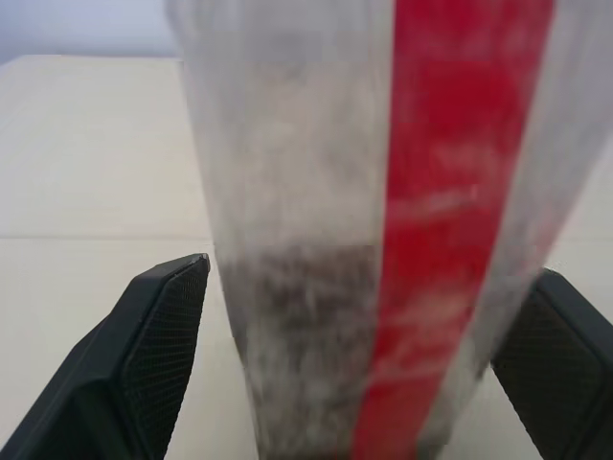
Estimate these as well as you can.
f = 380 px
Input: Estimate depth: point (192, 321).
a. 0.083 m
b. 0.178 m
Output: a. 0.083 m
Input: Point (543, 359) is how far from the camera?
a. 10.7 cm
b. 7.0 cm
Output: b. 7.0 cm
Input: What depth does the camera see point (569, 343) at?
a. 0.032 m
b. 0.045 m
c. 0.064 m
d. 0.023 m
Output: c. 0.064 m
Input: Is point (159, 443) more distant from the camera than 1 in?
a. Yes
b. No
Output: a. Yes
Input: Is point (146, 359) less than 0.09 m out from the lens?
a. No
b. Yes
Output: b. Yes
